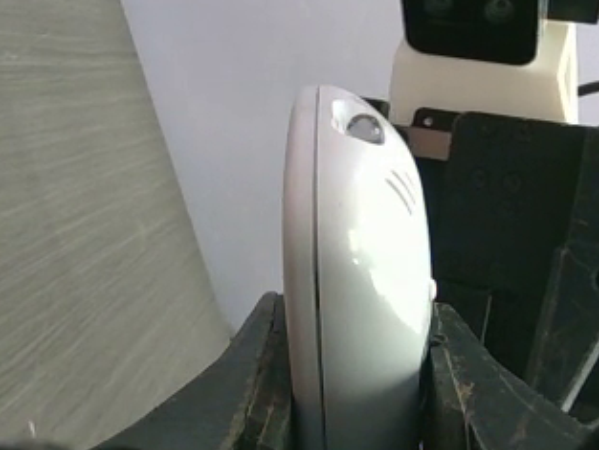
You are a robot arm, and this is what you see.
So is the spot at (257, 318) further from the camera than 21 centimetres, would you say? No.
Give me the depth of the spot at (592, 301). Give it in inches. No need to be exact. 7 inches.
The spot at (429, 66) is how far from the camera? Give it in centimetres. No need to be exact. 23 centimetres.
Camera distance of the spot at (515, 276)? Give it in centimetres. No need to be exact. 20 centimetres.
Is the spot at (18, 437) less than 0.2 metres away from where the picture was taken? No.
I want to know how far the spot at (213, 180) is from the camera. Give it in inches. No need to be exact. 30 inches.
